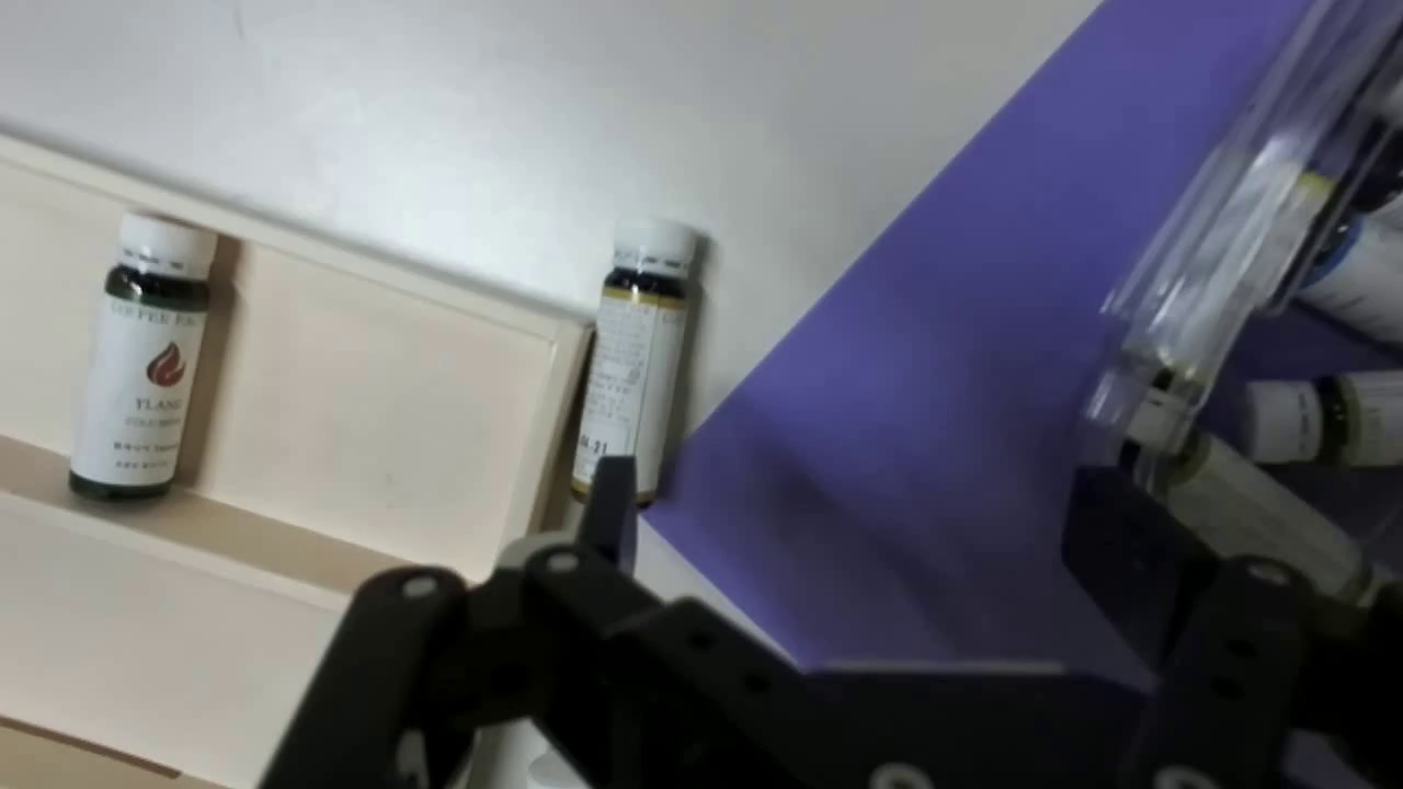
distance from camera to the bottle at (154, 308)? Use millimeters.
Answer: 214 millimeters.
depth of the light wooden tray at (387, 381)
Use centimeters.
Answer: 23.7 centimeters.
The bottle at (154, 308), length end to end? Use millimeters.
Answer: 78 millimeters.
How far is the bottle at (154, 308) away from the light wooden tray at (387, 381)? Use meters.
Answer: 0.061 meters.
